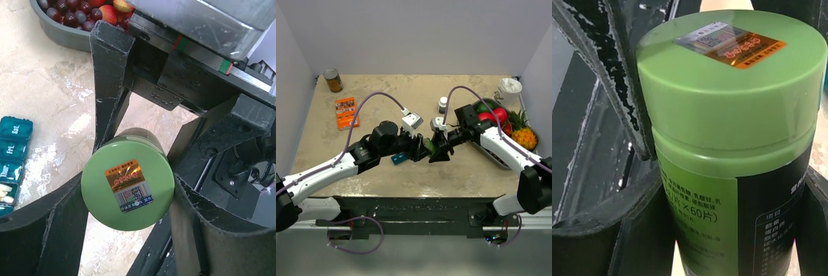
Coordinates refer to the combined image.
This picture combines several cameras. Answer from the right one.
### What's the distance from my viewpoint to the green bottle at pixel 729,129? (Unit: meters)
About 0.069 m.

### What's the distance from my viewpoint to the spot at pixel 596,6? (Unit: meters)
About 0.065 m.

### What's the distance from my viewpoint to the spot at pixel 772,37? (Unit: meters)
About 0.080 m.

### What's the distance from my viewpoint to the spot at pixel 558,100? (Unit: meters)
About 0.398 m.

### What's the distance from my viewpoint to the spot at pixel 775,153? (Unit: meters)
About 0.076 m.

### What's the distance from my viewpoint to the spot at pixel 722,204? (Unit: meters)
About 0.087 m.

